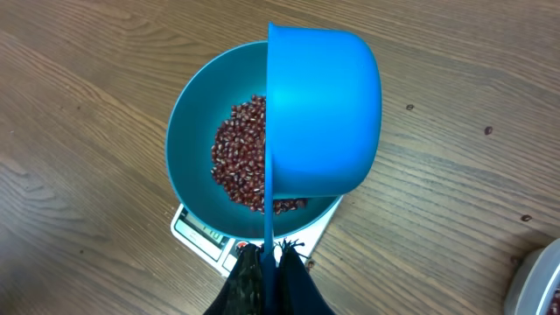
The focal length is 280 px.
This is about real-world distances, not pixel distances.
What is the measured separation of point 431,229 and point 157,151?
33.5cm

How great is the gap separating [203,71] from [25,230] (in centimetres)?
37.5

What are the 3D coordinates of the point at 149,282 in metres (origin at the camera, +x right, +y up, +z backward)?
(-0.154, -0.152, -0.339)

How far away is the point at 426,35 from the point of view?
1.041 feet

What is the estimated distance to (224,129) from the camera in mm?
299

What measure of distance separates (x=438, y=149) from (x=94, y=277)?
0.436 m

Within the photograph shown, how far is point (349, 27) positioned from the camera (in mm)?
343

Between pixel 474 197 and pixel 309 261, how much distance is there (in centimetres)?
17.5

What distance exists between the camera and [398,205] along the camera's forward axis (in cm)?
28.9

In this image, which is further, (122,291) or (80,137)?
(80,137)

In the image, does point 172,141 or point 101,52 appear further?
point 101,52

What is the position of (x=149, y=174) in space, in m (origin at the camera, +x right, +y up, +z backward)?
(-0.168, -0.024, -0.369)

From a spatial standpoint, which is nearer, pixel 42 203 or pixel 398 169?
pixel 398 169

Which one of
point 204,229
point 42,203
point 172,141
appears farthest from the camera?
point 42,203

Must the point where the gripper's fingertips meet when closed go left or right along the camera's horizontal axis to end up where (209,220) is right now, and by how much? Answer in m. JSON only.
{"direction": "left", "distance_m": 0.056}

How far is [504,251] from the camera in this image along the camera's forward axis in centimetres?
25.8

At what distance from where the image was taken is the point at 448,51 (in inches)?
12.13

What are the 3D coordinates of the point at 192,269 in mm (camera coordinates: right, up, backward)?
(-98, -131, -329)

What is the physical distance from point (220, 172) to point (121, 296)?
213 millimetres

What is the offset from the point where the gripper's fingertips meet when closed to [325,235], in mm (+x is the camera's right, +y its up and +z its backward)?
(50, -49, -205)

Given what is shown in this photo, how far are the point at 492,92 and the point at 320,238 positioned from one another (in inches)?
9.15

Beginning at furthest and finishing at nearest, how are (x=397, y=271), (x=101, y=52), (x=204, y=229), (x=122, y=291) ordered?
(x=101, y=52) > (x=122, y=291) > (x=204, y=229) > (x=397, y=271)

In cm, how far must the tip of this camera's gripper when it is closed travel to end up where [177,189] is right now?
16.8

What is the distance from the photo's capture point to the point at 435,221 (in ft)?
0.909

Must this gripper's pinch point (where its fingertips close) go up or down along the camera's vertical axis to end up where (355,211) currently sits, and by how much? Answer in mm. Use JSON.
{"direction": "down", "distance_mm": 23}

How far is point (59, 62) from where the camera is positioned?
0.456 meters

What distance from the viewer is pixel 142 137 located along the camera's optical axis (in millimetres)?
384
